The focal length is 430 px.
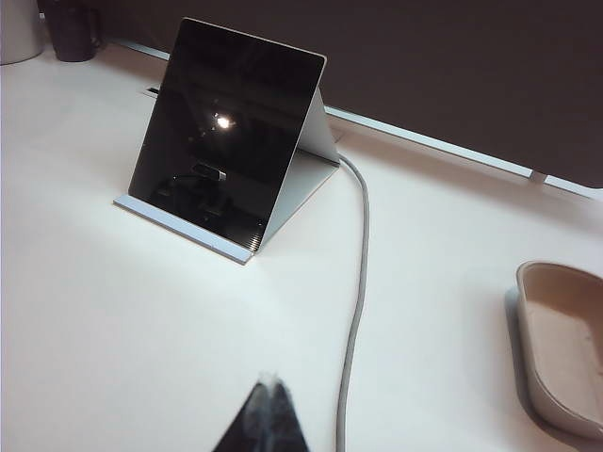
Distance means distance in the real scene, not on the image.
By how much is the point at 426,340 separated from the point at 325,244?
0.163 m

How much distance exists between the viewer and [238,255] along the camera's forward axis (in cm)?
48.7

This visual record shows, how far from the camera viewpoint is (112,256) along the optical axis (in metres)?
0.472

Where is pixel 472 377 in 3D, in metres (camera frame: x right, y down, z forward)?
(0.155, 0.143, 0.403)

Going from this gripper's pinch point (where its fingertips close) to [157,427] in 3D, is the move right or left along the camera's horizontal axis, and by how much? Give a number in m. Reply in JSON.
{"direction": "left", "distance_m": 0.108}

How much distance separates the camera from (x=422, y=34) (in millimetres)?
643

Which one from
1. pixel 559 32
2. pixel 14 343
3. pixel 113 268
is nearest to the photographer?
pixel 14 343

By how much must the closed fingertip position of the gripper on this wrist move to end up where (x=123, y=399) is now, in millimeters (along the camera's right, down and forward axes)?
(-141, 106, 256)

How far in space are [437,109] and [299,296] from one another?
419 mm

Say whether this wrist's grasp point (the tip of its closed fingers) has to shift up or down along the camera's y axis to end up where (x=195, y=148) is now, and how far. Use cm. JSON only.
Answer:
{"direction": "up", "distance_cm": 13.0}

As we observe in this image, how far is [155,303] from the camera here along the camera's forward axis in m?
0.429

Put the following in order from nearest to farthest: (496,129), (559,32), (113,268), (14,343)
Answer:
1. (14,343)
2. (113,268)
3. (559,32)
4. (496,129)

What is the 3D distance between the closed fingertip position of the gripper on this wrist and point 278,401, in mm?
289

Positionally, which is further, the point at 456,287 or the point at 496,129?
the point at 496,129

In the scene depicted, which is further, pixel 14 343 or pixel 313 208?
pixel 313 208

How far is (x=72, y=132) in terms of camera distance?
664 millimetres

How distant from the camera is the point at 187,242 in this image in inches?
19.75

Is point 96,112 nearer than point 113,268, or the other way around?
point 113,268

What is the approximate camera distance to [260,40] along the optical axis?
0.489 meters

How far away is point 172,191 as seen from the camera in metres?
0.532

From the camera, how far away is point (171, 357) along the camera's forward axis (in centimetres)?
38.5

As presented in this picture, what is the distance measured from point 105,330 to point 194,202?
183 mm

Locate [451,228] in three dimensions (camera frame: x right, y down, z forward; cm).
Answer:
(19.4, 0.5, 57.6)

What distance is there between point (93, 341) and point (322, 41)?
0.578 meters

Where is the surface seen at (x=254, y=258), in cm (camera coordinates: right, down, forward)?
(-6.0, 3.9, 49.3)

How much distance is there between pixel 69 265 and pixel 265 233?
210mm

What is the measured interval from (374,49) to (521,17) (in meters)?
0.213
